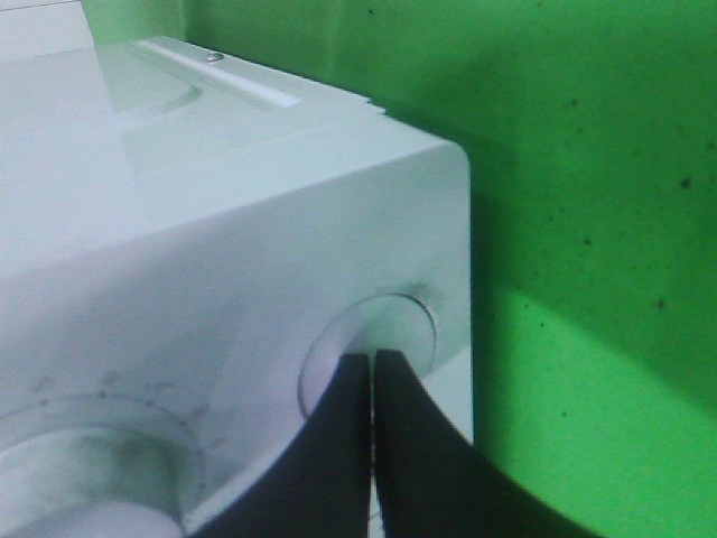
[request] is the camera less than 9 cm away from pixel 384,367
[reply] no
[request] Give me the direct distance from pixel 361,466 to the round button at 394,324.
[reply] ~4.7 cm
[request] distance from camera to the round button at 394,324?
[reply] ~12.1 cm
